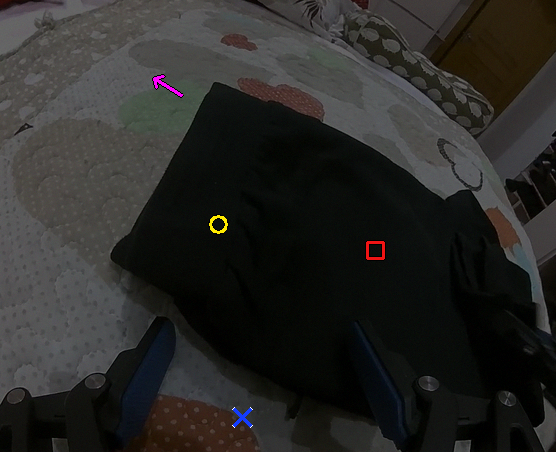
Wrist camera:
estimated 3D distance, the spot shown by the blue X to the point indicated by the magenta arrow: 0.25 meters
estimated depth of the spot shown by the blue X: 0.10 meters
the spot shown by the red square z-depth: 0.16 meters
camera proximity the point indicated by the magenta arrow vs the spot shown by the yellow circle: The spot shown by the yellow circle
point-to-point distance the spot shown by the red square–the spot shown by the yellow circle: 0.09 meters
